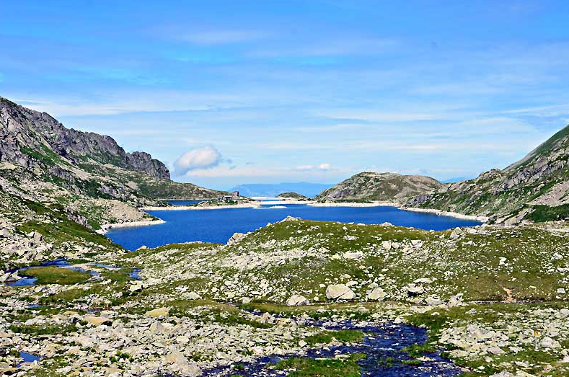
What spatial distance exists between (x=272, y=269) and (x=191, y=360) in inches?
1254

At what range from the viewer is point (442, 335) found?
39855 mm

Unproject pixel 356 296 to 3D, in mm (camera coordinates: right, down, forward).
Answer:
(9260, 13936, 56509)

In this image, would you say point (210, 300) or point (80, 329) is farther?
point (210, 300)

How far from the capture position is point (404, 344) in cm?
3874

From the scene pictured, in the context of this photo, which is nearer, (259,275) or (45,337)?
(45,337)

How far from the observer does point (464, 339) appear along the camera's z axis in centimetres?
3784

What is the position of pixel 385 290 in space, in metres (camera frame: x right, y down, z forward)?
(13.10, 13.33, 57.12)

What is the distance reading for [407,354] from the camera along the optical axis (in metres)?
36.0

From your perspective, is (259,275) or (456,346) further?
(259,275)

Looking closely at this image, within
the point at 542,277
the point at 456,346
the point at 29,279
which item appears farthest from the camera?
the point at 29,279

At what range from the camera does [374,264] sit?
2538 inches

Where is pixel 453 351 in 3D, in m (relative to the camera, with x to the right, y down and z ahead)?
(13.61, 13.17, 35.54)

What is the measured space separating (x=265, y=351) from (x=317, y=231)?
140ft

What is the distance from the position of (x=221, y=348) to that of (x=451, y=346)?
19.2 m

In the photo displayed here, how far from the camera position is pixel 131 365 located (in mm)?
31747

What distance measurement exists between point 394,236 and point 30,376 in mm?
57917

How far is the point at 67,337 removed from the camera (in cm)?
3773

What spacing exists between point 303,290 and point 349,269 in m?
8.42

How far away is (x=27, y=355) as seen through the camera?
110 feet

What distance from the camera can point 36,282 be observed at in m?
70.1

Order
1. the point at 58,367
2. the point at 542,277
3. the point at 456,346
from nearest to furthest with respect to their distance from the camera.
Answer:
the point at 58,367 → the point at 456,346 → the point at 542,277

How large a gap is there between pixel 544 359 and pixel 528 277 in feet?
87.7
